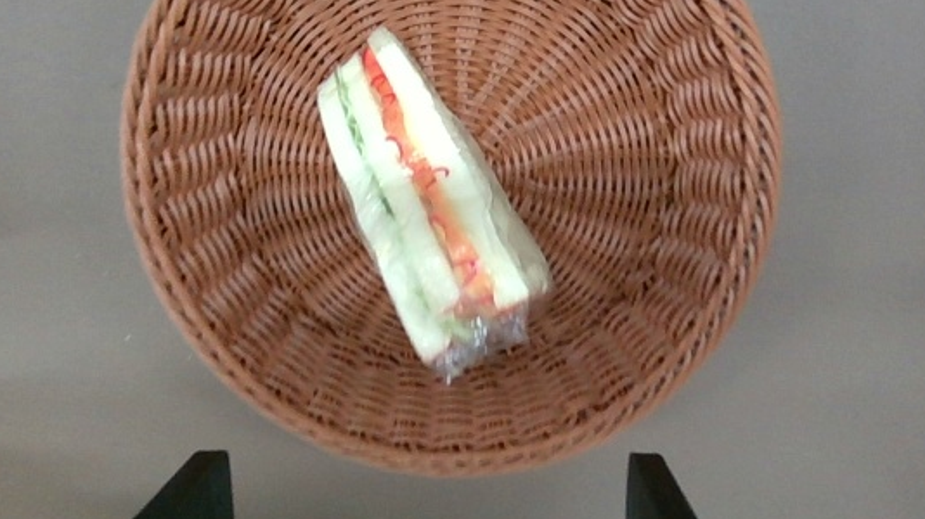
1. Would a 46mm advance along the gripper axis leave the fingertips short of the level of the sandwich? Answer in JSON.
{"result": true}
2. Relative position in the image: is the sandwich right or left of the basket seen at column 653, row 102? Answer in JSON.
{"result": "left"}
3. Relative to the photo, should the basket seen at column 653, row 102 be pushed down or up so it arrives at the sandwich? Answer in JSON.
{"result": "down"}
